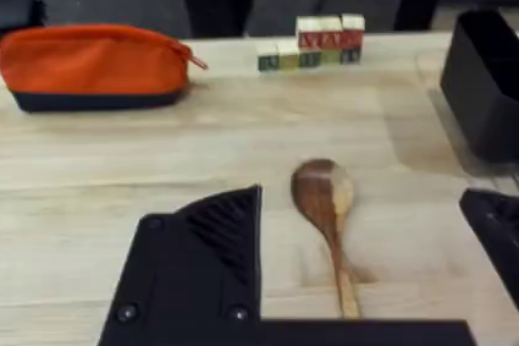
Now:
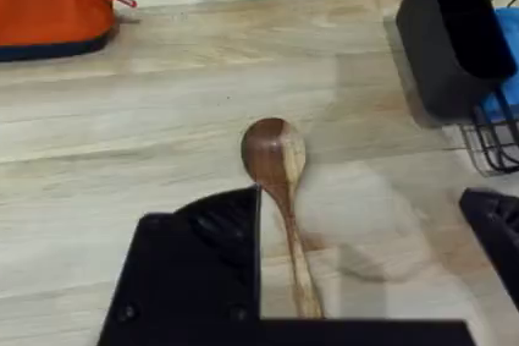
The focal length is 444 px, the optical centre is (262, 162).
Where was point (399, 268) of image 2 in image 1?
[458, 308]
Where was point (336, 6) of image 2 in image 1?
[383, 80]
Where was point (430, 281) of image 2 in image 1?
[497, 327]
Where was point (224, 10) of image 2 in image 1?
[282, 80]
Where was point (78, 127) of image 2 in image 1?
[144, 162]
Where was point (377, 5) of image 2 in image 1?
[422, 80]
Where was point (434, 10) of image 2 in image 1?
[471, 55]
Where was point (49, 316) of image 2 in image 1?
[88, 324]
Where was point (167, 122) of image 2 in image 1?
[224, 162]
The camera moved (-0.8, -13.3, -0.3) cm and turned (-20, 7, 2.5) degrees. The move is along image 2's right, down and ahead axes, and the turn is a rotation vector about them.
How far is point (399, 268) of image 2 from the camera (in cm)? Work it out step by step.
In image 1: (458, 308)
Lens distortion: small
Without the rotation = (458, 308) rotated by (20, -7, -2.5) degrees = (391, 139)
Parallax in y = 139 - 268 = -129 px
Pixels from centre = 139 - 162 = -23 px
Depth = (focal length * move down - pixels from centre * move ahead) / parallax = (444 * (-13.3) - (-23) * (-0.3)) / (-129) = (-5905.2 - 6.9) / (-129) = -5912.1 / (-129) = 45.8 cm
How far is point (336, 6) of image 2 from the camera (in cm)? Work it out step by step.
In image 1: (383, 80)
Lens distortion: small
Without the rotation = (383, 80) rotated by (20, -7, -2.5) degrees = (331, -99)
Parallax in y = -99 - 6 = -105 px
Pixels from centre = -99 - 162 = -261 px
Depth = (focal length * move down - pixels from centre * move ahead) / parallax = (444 * (-13.3) - (-261) * (-0.3)) / (-105) = (-5905.2 - 78.3) / (-105) = -5983.5 / (-105) = 57.0 cm
